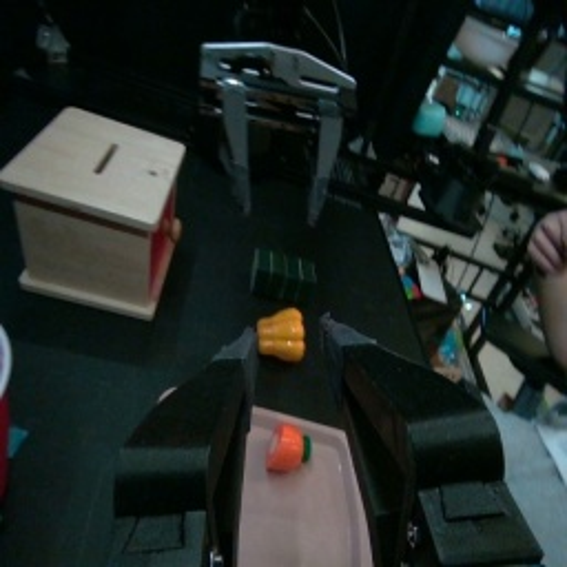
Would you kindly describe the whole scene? A black gripper reaches over a dark table holding a pale pink tray with an orange and green toy-like item, a yellow-orange pepper-shaped object and a dark green block. A light wooden box with a slot in its top stands to the left, and a metal gripper-like device is at the back. Cluttered shelves and part of a person's arm can be seen on the right.
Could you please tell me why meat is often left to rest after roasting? Resting helps the meat keep its juices when it is sliced.
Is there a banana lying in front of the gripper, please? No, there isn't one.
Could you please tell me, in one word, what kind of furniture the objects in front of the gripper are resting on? Table
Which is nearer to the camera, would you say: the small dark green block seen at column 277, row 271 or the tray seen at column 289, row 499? The tray.
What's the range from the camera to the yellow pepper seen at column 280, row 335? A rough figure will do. 16 in.
